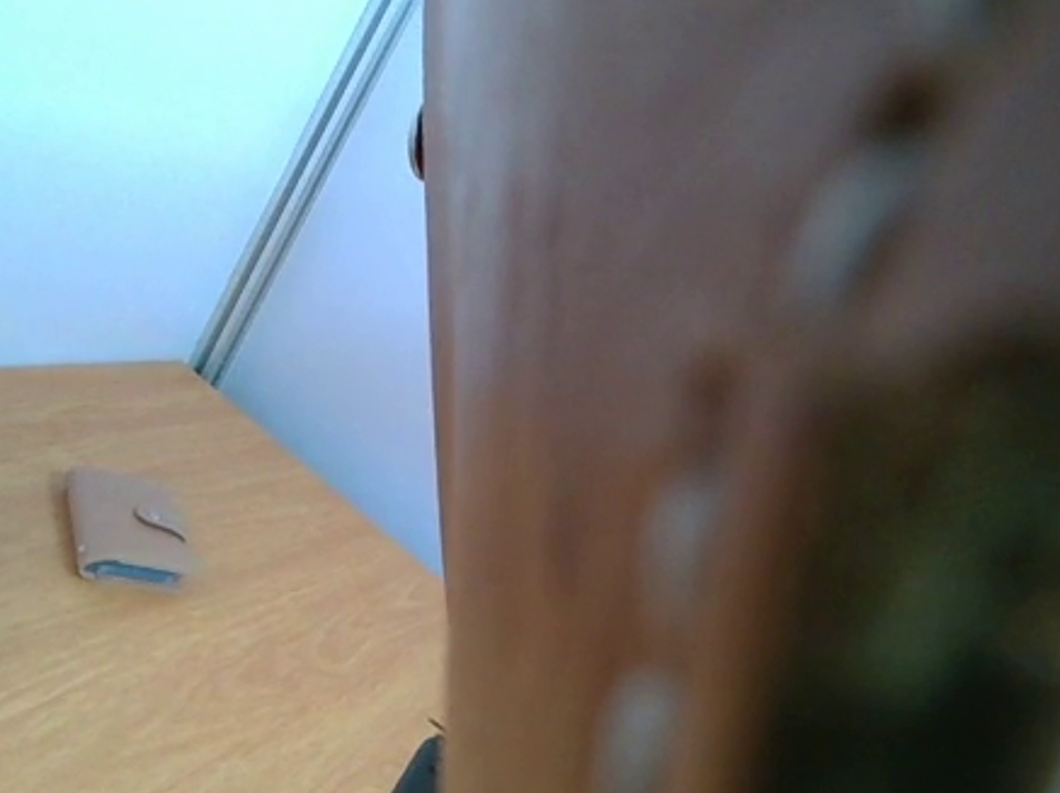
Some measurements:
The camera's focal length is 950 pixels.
**Question:** Quick check: width of the small taupe wallet?
[1] 39 mm [2] 77 mm
**Answer:** [2] 77 mm

